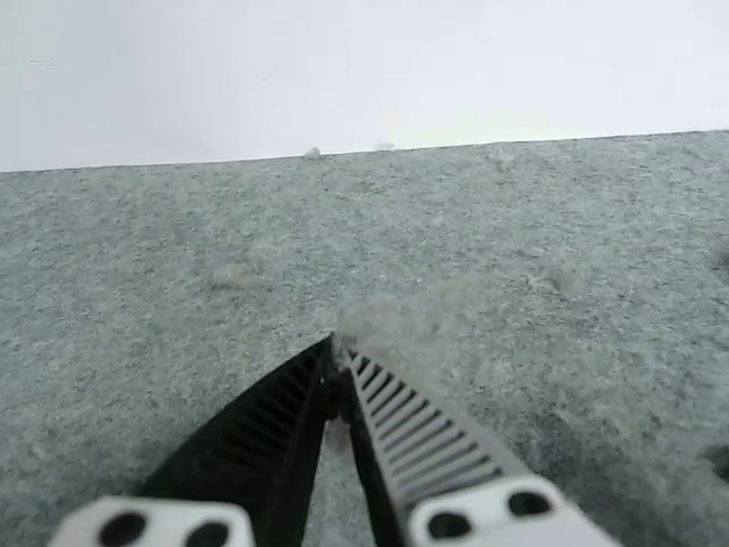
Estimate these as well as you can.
Say how far the spot at pixel <513, 361> is from the spot at pixel <144, 327>. Answer in millimetres.

195

Compute the norm of the vector from the spot at pixel <195, 57> to the spot at pixel <615, 507>. Answer in millimetres.

387

Is the spot at pixel <461, 383> or is the spot at pixel <238, 122> the farther one from the camera?

spot at pixel <238, 122>

Measure how far the spot at pixel <461, 383> and the spot at pixel <238, 122> are from each other. Answer in millimetres.

290

Tell me how far into the scene the spot at pixel <195, 57> sits, measured from the camera. Answer in millimetres.

388

